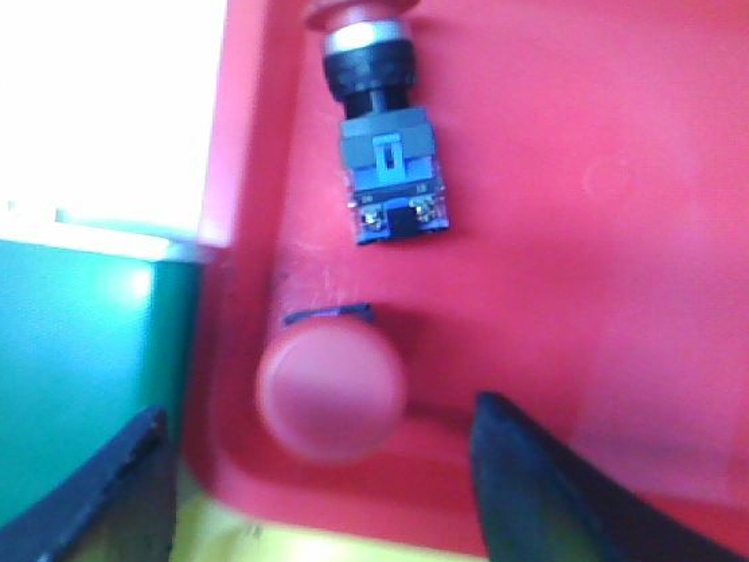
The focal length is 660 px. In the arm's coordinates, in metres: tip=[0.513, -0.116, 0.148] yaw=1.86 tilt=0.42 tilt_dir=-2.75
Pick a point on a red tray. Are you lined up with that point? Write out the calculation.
Red tray: at (582, 289)
Where the gripper would land: (338, 411)
Gap right in the image ≈ 0.084 m
Gap up in the image ≈ 0.031 m
Image right, in the arm's axes = (cos(yaw), sin(yaw)) = (cos(1.86), sin(1.86)) = (-0.285, 0.958)
Image up, in the arm's axes = (-sin(yaw), cos(yaw)) = (-0.958, -0.285)
Move = gap right * image right + gap up * image up = 0.084 * (-0.285, 0.958) + 0.031 * (-0.958, -0.285) = (-0.054, 0.072) m
New position = tip + move = (0.513, -0.116) + (-0.054, 0.072) = (0.459, -0.044) m
Length of the move = sqrt((-0.054)^2 + 0.072^2) = 0.090 m
Lined up (within 0.02 m)? 0.090 >= 0.02, so no
